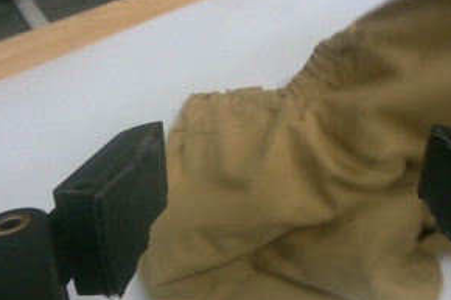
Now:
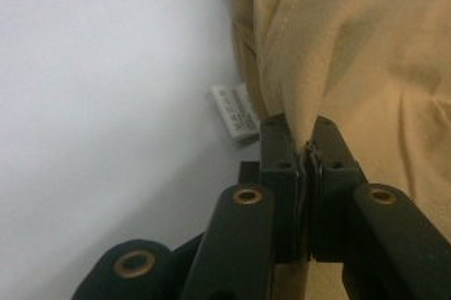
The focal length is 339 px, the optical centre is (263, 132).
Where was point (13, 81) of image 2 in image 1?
hidden
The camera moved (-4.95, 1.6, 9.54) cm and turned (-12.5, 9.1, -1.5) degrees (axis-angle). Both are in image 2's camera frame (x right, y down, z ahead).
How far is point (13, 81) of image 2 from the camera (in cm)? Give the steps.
Same point in image 1: hidden, so can't triangulate
Depth by eye: about 13.8 cm
